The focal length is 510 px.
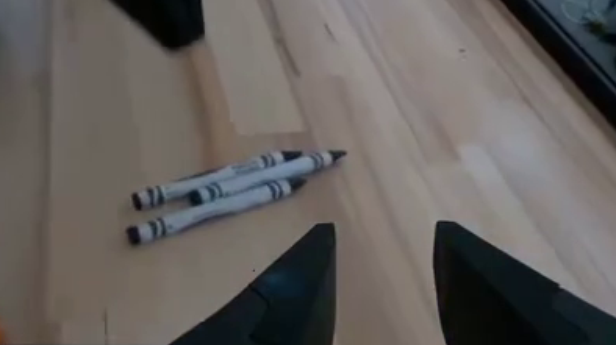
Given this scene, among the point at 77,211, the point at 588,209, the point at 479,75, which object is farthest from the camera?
the point at 479,75

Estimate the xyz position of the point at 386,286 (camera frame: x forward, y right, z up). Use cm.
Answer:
(24.6, 3.8, -5.5)

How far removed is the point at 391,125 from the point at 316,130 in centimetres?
5.2

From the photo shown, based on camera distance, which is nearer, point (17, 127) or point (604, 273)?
point (17, 127)

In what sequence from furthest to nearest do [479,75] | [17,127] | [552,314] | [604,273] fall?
[479,75]
[604,273]
[17,127]
[552,314]

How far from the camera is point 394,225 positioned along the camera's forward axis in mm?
271

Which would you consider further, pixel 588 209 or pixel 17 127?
pixel 588 209

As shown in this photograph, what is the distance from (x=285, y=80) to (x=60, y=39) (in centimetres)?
13.5

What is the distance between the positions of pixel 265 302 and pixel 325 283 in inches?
0.52

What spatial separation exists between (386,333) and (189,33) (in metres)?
0.153

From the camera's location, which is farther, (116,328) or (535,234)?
(535,234)

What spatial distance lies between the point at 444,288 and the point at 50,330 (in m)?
0.167

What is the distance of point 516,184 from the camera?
31.5 centimetres

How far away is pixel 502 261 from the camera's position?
0.271 feet

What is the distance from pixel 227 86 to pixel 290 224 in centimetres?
10.4

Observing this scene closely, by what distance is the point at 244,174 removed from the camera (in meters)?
0.266

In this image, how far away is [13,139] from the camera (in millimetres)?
253

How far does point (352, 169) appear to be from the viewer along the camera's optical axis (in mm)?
291

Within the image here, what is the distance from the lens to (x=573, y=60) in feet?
1.355

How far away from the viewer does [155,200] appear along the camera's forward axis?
24.6 cm

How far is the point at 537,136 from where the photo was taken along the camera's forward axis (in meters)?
0.352

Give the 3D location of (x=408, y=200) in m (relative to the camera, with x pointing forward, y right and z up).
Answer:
(0.285, 0.057, -0.016)

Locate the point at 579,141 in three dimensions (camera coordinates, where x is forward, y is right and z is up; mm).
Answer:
(361, 199, 23)
